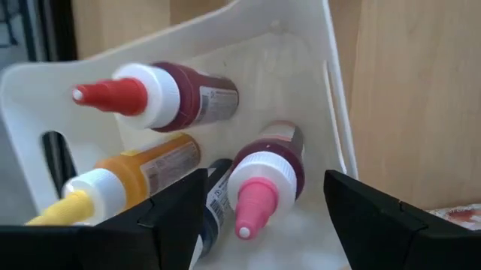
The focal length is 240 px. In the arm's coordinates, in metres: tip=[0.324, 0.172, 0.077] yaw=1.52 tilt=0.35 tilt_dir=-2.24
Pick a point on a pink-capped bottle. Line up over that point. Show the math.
Pink-capped bottle: at (262, 180)
Going straight down, the gripper lands at: (265, 179)
Error right in the picture ≈ 0.004 m
Error up in the picture ≈ 0.006 m
Picture right, in the arm's axes = (cos(yaw), sin(yaw)) = (cos(1.52), sin(1.52)) = (0.051, 0.999)
Picture up, in the arm's axes = (-sin(yaw), cos(yaw)) = (-0.999, 0.051)
Move = error right × picture right + error up × picture up = 0.004 × (0.051, 0.999) + 0.006 × (-0.999, 0.051) = (-0.006, 0.004) m
New position = tip + move = (0.324, 0.172) + (-0.006, 0.004) = (0.318, 0.176) m
Distance to move = √((-0.006)² + 0.004²) = 0.007 m
Lined up to begin with (within 0.02 m)? 0.007 < 0.02, so yes
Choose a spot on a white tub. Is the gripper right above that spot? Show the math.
White tub: at (301, 67)
Going straight down, the gripper lands at: (265, 179)
Error right in the picture ≈ 0.010 m
Error up in the picture ≈ 0.059 m
Picture right, in the arm's axes = (cos(yaw), sin(yaw)) = (cos(1.52), sin(1.52)) = (0.051, 0.999)
Picture up, in the arm's axes = (-sin(yaw), cos(yaw)) = (-0.999, 0.051)
Move = error right × picture right + error up × picture up = 0.010 × (0.051, 0.999) + 0.059 × (-0.999, 0.051) = (-0.058, 0.013) m
New position = tip + move = (0.324, 0.172) + (-0.058, 0.013) = (0.266, 0.185) m
Distance to move = √((-0.058)² + 0.013²) = 0.059 m
Lined up (within 0.02 m)? 0.059 ≥ 0.02, so no
